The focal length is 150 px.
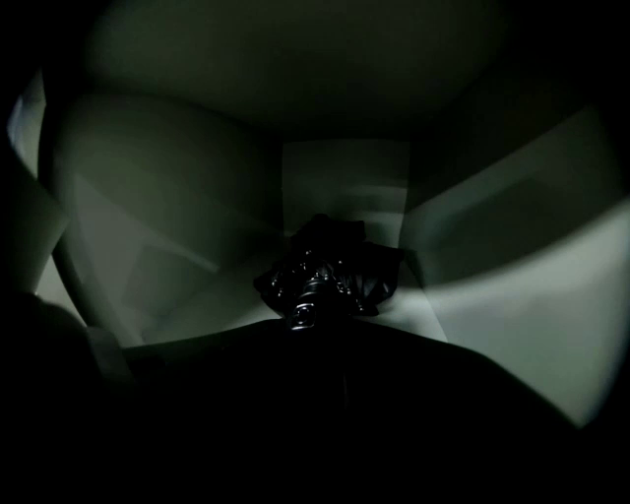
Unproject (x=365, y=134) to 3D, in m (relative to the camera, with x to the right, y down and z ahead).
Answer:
(0.089, -0.206, 0.219)

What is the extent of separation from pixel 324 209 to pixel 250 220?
0.158 metres

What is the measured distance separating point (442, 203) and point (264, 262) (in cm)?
27.2

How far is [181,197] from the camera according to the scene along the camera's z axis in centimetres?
12.1

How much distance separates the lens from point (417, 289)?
6.79 inches

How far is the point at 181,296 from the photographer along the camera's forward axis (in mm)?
137

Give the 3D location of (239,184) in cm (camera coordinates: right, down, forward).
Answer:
(-11.7, -10.1, 20.4)

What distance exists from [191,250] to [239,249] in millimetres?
86

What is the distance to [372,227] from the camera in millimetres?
311

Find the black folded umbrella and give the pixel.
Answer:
[330, 272]

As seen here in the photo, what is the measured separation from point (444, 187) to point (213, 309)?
30.1 centimetres

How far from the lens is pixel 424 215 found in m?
0.191

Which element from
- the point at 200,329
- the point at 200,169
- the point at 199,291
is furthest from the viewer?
the point at 199,291

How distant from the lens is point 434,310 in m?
0.133

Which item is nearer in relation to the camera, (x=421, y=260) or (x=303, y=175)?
(x=421, y=260)

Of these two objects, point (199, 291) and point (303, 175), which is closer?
point (199, 291)

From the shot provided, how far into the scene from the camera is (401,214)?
28.3 centimetres

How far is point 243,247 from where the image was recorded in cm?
24.0
